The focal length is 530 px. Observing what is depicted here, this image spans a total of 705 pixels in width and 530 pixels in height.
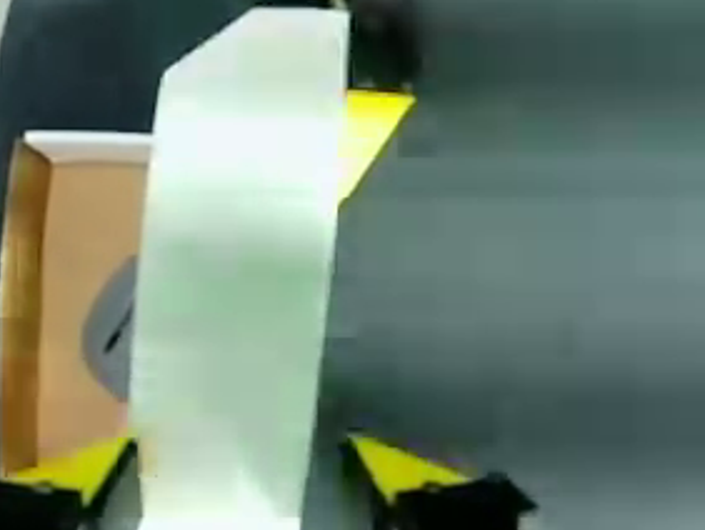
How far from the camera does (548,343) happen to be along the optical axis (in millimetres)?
303

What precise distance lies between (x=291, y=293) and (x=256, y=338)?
0.039 feet

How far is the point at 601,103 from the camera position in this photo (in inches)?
12.35

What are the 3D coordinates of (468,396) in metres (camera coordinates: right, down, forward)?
(0.069, 0.075, 0.294)

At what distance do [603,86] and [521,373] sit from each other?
19.5cm

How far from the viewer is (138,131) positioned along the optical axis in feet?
0.869

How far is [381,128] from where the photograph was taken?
0.511 ft

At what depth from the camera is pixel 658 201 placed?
0.320m

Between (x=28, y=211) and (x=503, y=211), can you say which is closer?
(x=28, y=211)

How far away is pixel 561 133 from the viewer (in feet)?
1.008

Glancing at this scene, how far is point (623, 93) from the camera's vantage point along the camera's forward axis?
0.318 meters

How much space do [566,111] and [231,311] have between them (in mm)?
281

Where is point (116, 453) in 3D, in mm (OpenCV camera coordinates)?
(-47, 40, 95)

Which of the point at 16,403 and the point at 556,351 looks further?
the point at 556,351

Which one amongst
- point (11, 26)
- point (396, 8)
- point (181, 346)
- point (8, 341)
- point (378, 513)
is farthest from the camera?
point (11, 26)

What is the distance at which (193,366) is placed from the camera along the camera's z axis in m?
0.108

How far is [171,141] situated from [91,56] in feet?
0.694

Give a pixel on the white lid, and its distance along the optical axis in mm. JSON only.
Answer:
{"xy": [238, 296], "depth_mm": 107}
